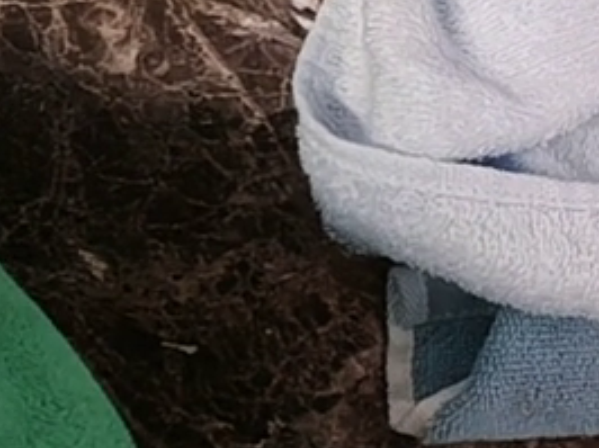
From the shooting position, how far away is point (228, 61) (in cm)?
18.8

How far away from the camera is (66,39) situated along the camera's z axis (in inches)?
7.36

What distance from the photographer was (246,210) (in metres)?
0.185

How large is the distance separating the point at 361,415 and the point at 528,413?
0.040 m

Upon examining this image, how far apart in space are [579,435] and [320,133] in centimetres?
9.4

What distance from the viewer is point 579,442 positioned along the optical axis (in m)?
0.184

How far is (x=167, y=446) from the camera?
0.587 ft

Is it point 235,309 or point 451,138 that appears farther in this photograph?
point 235,309

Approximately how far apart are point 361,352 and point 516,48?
0.079 m

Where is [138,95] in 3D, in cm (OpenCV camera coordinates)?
(-3.9, -3.2, 18.6)

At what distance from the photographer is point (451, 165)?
159mm

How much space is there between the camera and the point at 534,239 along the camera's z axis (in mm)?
158

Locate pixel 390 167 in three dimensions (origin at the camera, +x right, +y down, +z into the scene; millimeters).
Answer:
(19, -12, 161)

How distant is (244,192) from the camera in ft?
0.608

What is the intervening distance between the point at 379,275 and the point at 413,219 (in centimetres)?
2.7

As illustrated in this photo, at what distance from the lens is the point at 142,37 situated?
188 mm

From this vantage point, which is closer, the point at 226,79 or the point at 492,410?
the point at 492,410

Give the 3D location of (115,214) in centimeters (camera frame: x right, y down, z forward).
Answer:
(-4.4, -0.2, 18.3)

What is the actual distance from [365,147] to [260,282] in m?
0.044

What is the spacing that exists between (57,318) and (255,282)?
1.94 inches

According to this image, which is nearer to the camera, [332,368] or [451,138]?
[451,138]
